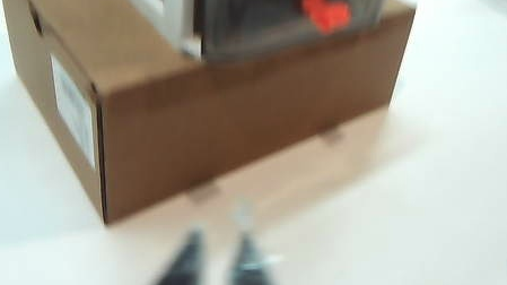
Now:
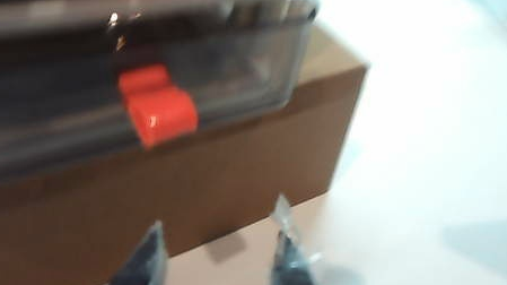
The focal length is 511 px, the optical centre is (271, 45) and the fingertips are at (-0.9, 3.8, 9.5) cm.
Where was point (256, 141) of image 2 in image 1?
[353, 57]
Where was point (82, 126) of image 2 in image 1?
[282, 28]
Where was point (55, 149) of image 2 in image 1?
[270, 41]
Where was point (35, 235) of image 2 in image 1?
[242, 109]
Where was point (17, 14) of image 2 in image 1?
out of view
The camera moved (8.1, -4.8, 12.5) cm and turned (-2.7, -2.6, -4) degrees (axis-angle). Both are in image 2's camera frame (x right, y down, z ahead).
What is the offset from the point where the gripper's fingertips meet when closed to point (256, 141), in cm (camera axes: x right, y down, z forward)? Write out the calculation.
In image 1: (353, 57)
Lens distortion: small
Corrected for the turn = (353, 57) rotated by (2.7, 2.6, 4) degrees = (377, 39)
Shift in x = 377 − 256 = 121 px
Pixels from centre = 377 − 271 = 106 px
Depth = (focal length × move right − pixels from centre × move ahead) / shift = (511 × 8.1 − 106 × 12.5) / 121 = (4139.1 − 1325) / 121 = 2814.1 / 121 = 23.3 cm
Right of the camera = (x − centre x) × depth / focal length = (256 − 271) × 23.3 / 511 = -0.7 cm
Down from the camera = (y − centre y) × depth / focal length = (141 − 45) × 23.3 / 511 = 4.4 cm
From the fingertips = (right, down, depth) − fingertips = (-0.7, 4.4, 23.3) − (-0.9, 3.8, 9.5) = (0.2, 0.6, 13.8) cm
Between the fingers? no
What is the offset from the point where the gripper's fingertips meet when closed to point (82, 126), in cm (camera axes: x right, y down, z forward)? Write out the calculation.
In image 1: (282, 28)
Lens distortion: small
Corrected for the turn = (282, 28) rotated by (2.7, 2.6, 4) degrees = (307, 5)
Shift in x = 307 − 82 = 225 px
Pixels from centre = 307 − 271 = 36 px
Depth = (focal length × move right − pixels from centre × move ahead) / shift = (511 × 8.1 − 36 × 12.5) / 225 = (4139.1 − 450) / 225 = 3689.1 / 225 = 16.4 cm
Right of the camera = (x − centre x) × depth / focal length = (82 − 271) × 16.4 / 511 = -6.1 cm
Down from the camera = (y − centre y) × depth / focal length = (126 − 45) × 16.4 / 511 = 2.6 cm
From the fingertips = (right, down, depth) − fingertips = (-6.1, 2.6, 16.4) − (-0.9, 3.8, 9.5) = (-5.2, -1.2, 6.9) cm
Between the fingers? no
